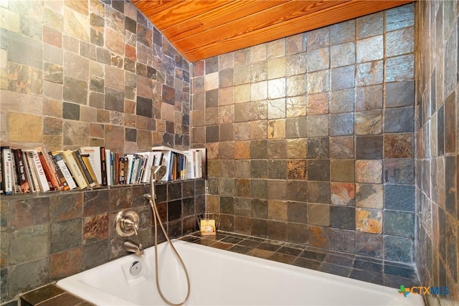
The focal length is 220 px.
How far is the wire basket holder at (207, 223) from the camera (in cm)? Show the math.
Opposite edges: (207, 211), (207, 235)
Physical size ~ 19.3 cm
Size in the image = 235 - 211 = 24 px
Distance = focal length * physical size / size in the image = 220 * 19.3 / 24 = 176.9 cm
